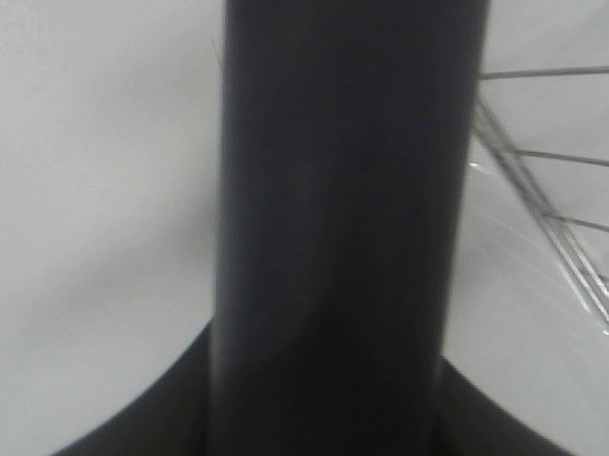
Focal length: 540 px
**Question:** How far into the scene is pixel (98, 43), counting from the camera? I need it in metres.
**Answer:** 0.175

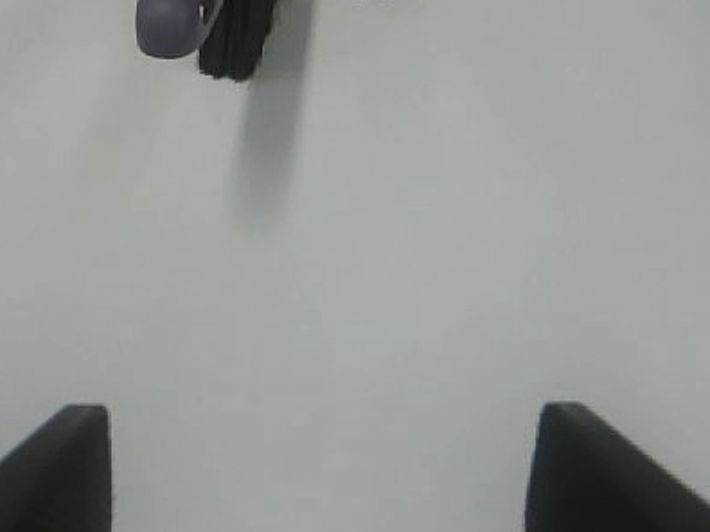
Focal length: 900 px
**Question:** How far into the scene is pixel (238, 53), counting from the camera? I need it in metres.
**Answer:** 0.516

